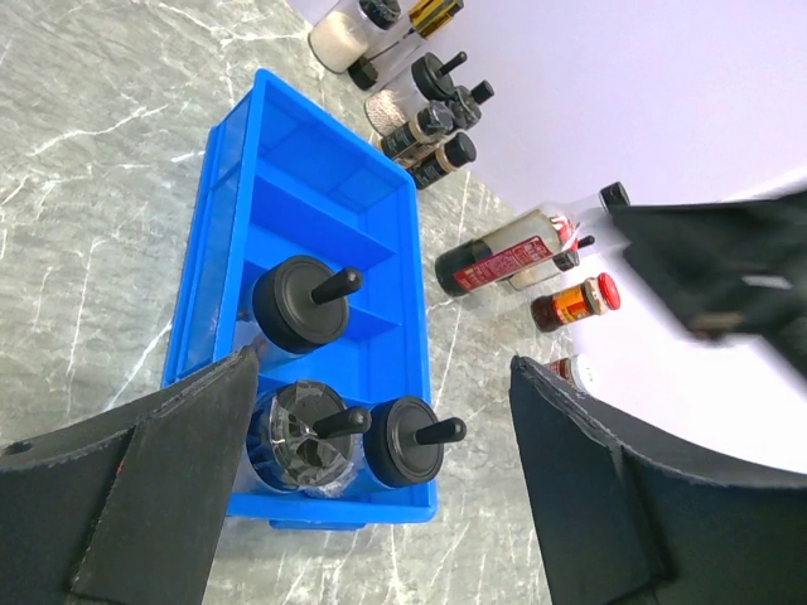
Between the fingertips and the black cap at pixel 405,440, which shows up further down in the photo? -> The black cap at pixel 405,440
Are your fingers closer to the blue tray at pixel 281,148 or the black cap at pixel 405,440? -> The black cap
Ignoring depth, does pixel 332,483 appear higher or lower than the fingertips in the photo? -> Lower
